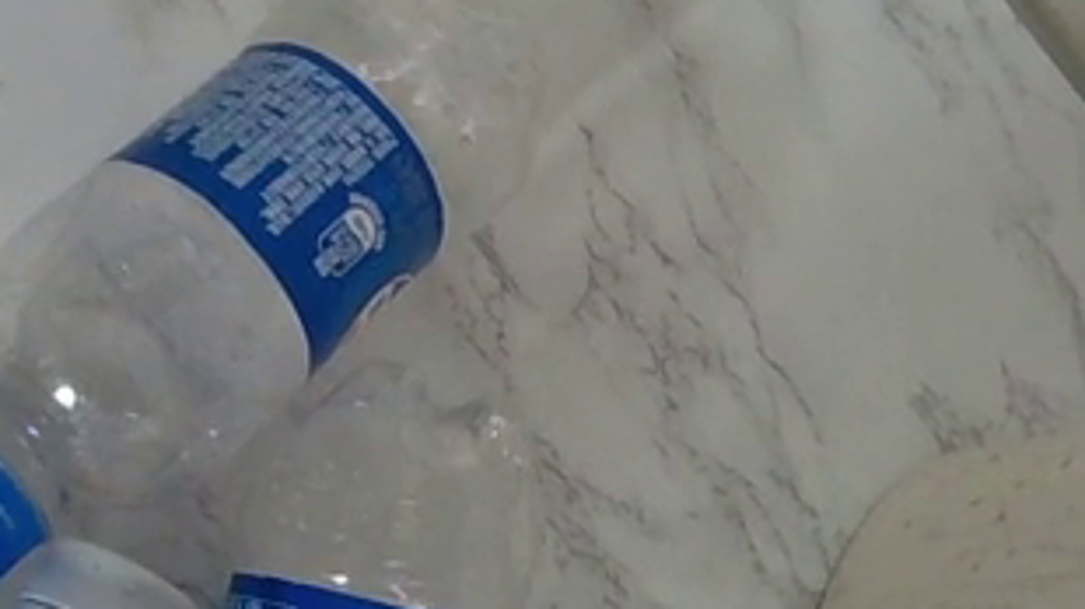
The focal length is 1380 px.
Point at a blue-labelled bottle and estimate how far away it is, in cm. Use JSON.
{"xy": [145, 327], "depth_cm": 24.0}
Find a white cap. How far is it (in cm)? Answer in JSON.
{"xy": [106, 607], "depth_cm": 22.7}
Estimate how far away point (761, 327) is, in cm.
40.0
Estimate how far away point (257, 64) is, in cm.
26.0
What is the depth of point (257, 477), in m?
0.29
